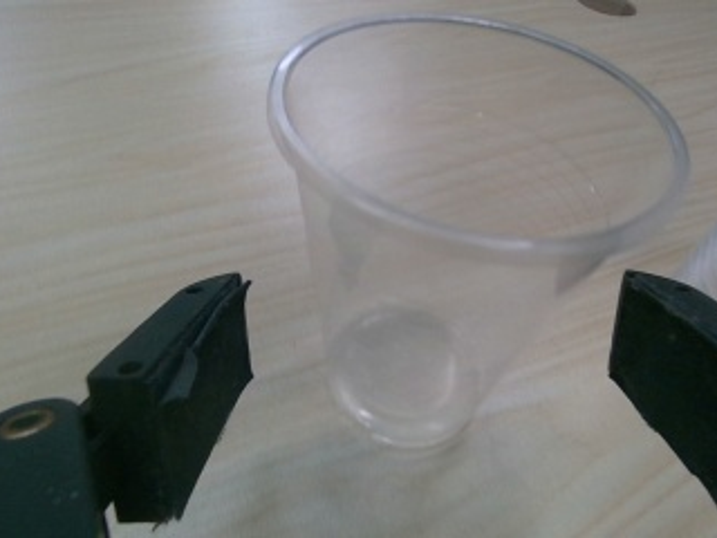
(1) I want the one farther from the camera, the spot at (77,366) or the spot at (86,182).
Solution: spot at (86,182)
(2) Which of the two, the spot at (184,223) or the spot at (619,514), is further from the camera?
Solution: spot at (184,223)
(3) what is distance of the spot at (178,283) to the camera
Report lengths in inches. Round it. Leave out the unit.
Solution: 7
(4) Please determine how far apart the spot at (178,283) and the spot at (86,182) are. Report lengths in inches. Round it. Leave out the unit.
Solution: 3
